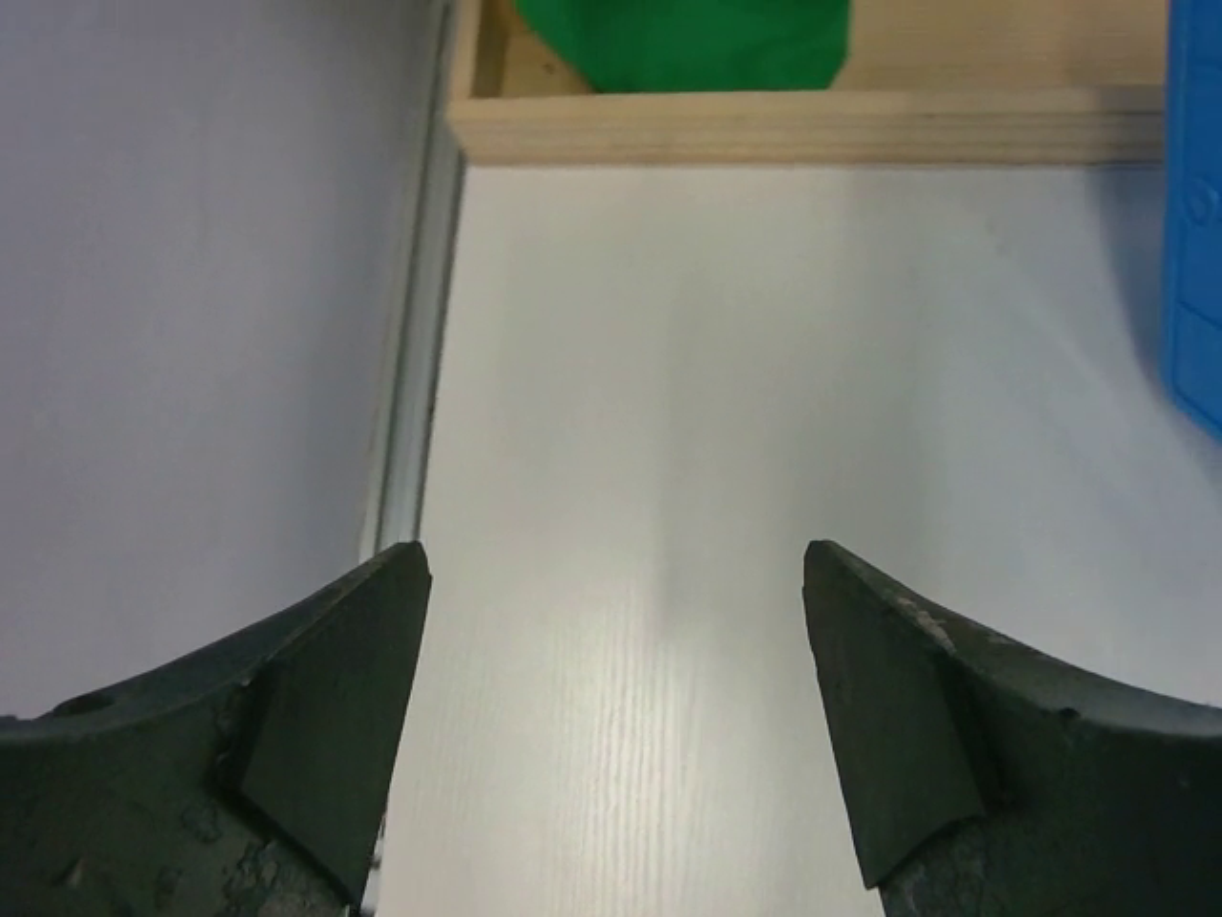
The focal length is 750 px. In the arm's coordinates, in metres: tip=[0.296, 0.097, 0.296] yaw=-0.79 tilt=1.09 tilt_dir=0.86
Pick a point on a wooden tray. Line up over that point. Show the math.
Wooden tray: at (905, 109)
Where the gripper would land: (689, 590)
Gap right in the picture ≈ 0.127 m
Gap up in the picture ≈ 0.254 m
Picture right, in the arm's axes = (cos(yaw), sin(yaw)) = (cos(-0.79), sin(-0.79)) = (0.704, -0.710)
Picture up, in the arm's axes = (-sin(yaw), cos(yaw)) = (0.710, 0.704)
Move = gap right × picture right + gap up × picture up = 0.127 × (0.704, -0.710) + 0.254 × (0.710, 0.704) = (0.270, 0.089) m
Goal = tip + move = (0.296, 0.097) + (0.270, 0.089) = (0.566, 0.186) m
Length of the move = √(0.270² + 0.089²) = 0.284 m
Lined up already (within 0.02 m)? 0.284 ≥ 0.02, so no
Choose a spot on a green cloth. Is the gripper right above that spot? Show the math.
Green cloth: at (631, 46)
Where the gripper would land: (689, 590)
Gap right in the picture ≈ -0.025 m
Gap up in the picture ≈ 0.316 m
Picture right, in the arm's axes = (cos(yaw), sin(yaw)) = (cos(-0.79), sin(-0.79)) = (0.704, -0.710)
Picture up, in the arm's axes = (-sin(yaw), cos(yaw)) = (0.710, 0.704)
Move = gap right × picture right + gap up × picture up = -0.025 × (0.704, -0.710) + 0.316 × (0.710, 0.704) = (0.207, 0.240) m
Goal = tip + move = (0.296, 0.097) + (0.207, 0.240) = (0.503, 0.337) m
Length of the move = √(0.207² + 0.240²) = 0.317 m
Lined up (within 0.02 m)? 0.317 ≥ 0.02, so no
